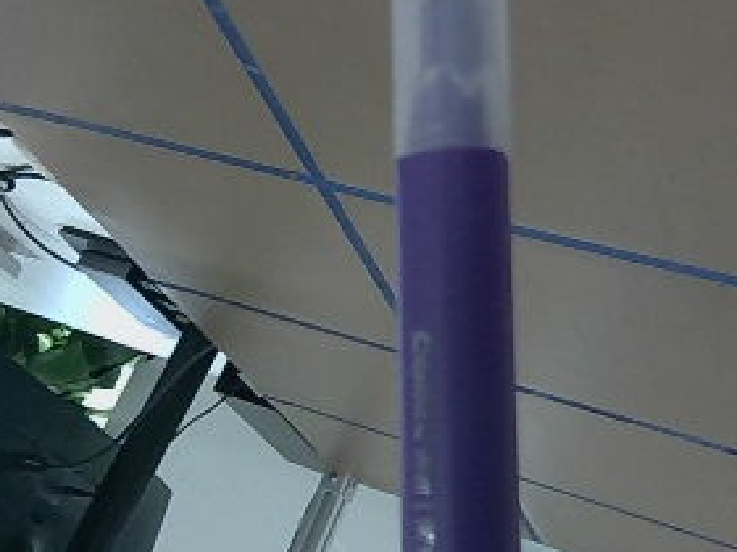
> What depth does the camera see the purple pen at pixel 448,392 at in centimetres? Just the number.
15.1
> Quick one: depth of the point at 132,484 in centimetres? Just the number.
112.6
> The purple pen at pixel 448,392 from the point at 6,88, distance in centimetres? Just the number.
61.8
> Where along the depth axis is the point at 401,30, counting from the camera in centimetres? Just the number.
16.4
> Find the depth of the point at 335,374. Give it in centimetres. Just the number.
98.0
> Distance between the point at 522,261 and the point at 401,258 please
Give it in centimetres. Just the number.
48.3
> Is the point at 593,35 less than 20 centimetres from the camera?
No
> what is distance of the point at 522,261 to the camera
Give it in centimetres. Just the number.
63.6
